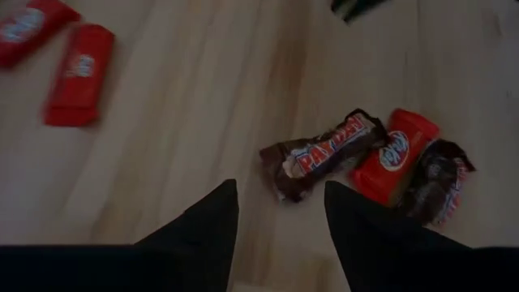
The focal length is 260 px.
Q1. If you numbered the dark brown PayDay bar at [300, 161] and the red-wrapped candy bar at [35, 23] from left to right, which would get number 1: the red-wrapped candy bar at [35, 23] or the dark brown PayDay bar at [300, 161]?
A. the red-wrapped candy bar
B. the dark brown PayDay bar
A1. A

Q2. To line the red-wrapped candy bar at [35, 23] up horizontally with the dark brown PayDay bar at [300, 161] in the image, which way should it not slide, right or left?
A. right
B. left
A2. B

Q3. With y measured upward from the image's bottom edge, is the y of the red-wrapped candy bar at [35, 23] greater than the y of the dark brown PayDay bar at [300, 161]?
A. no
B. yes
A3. B

